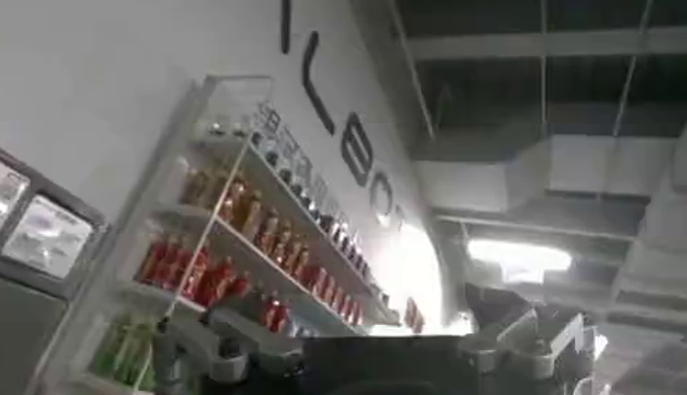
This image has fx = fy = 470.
Range to the spot at pixel (76, 202)? No need to be exact.
Answer:
approximately 0.7 meters
camera-to-spot at pixel (353, 135) minus camera-to-bottle shelf at (214, 269)? No need to be exact.
Answer:
approximately 1.7 meters
Let me know the depth of the spot at pixel (328, 109). No need to be exact.
Answer:
approximately 3.2 meters
Given the spot at pixel (458, 107) and the spot at pixel (364, 3), return the one closer to the camera.
Answer:
the spot at pixel (364, 3)
The spot at pixel (161, 276) — depth? No need to be exact.
Answer:
approximately 1.8 meters
Estimate depth: the spot at pixel (508, 9). No need to be exact.
Answer:
approximately 3.8 meters
how far is it the spot at pixel (161, 276) to the bottle shelf at (214, 269)
No need to be exact.
Answer:
approximately 0.2 meters
